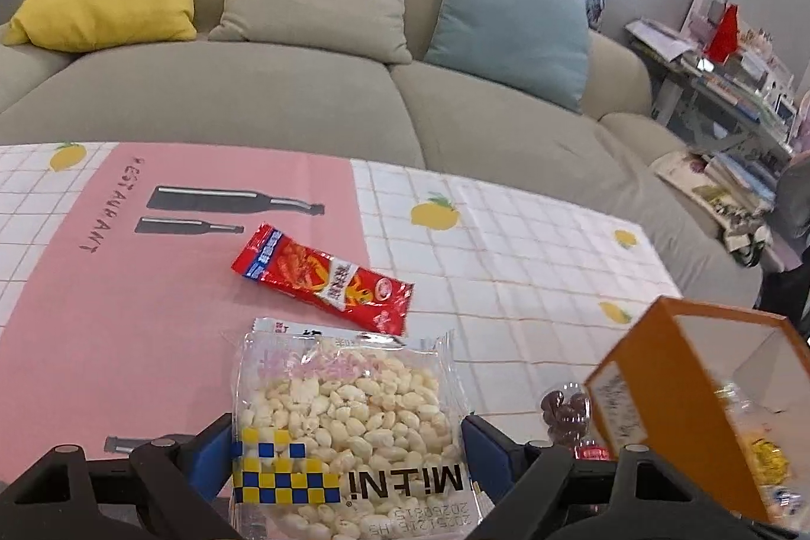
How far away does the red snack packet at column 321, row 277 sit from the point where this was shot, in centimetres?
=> 34.8 centimetres.
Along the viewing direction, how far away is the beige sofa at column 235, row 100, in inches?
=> 22.7 inches.
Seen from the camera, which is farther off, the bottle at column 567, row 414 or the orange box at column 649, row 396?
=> The orange box.
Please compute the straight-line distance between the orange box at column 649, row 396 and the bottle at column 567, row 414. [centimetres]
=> 12.7 centimetres.
